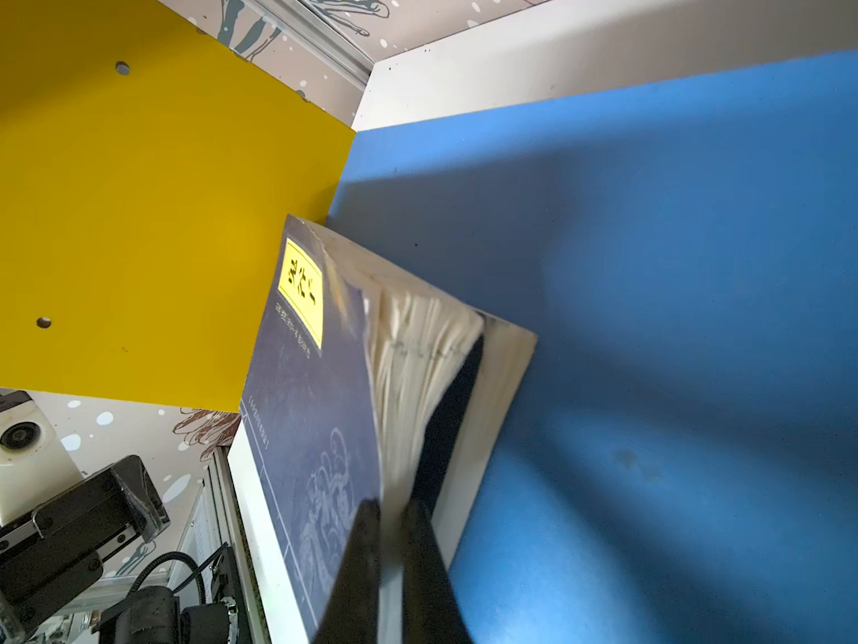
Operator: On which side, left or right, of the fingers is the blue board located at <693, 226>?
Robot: Right.
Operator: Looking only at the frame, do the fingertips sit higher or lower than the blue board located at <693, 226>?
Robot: Lower.
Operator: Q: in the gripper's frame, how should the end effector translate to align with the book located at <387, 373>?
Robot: 0.0 cm to the right and 3.2 cm up.
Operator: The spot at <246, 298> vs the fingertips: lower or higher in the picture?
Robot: Higher.
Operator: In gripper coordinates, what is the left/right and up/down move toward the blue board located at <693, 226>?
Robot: 7.5 cm to the right and 6.2 cm up.
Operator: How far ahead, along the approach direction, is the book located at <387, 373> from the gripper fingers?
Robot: Approximately 1.2 cm.
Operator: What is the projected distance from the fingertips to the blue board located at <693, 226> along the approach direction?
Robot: Approximately 2.7 cm.
